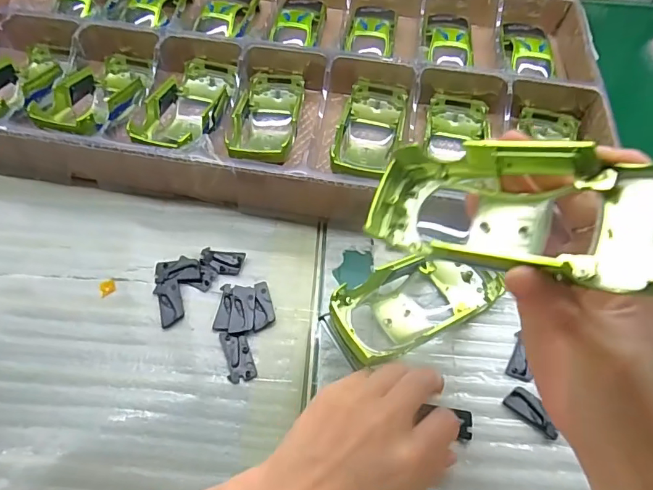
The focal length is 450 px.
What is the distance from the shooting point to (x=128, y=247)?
13.86 inches

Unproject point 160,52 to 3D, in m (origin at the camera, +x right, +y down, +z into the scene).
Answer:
(-0.157, -0.183, 0.410)

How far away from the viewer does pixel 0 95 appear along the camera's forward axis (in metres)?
0.41

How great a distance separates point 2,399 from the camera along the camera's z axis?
29.4 centimetres

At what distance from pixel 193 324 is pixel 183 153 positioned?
127 mm

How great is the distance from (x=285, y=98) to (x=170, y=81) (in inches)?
4.23

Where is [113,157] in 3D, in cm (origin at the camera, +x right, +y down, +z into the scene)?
(-16.7, -6.9, 34.5)

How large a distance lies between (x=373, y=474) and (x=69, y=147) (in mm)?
311

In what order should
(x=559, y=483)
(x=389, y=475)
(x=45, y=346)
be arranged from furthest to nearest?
(x=45, y=346), (x=559, y=483), (x=389, y=475)

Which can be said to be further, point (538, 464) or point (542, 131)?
point (542, 131)

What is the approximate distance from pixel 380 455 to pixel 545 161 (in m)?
0.15

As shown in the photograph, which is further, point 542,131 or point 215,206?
point 542,131

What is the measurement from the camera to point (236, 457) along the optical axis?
28.1cm

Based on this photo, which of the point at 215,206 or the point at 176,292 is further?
the point at 215,206

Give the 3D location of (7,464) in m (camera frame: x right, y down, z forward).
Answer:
(-0.186, 0.126, 0.270)

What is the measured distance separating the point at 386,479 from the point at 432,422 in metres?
0.04

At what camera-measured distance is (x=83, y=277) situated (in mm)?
337

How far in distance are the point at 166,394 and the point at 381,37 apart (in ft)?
1.23

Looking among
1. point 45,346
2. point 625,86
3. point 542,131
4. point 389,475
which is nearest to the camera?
point 389,475

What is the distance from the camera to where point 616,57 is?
697 millimetres

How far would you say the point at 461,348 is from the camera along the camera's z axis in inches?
12.62

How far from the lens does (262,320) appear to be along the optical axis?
1.057 feet

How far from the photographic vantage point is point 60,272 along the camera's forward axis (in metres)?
0.34
